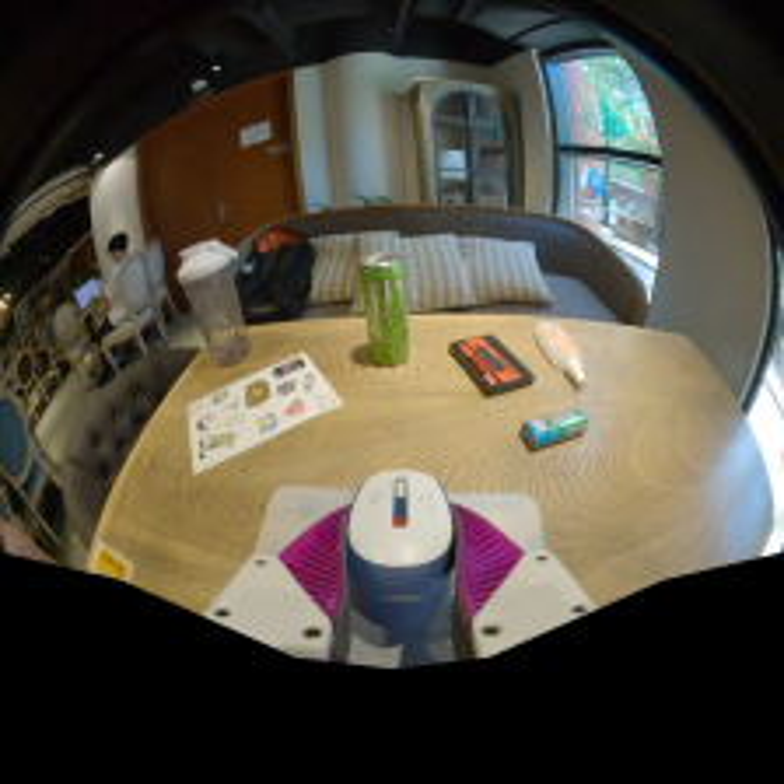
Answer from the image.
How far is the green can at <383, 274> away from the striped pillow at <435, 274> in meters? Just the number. 0.799
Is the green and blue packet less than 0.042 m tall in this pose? Yes
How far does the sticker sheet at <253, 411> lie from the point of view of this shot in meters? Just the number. 0.387
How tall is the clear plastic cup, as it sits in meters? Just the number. 0.199
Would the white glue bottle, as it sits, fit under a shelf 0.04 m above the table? Yes
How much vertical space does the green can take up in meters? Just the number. 0.147
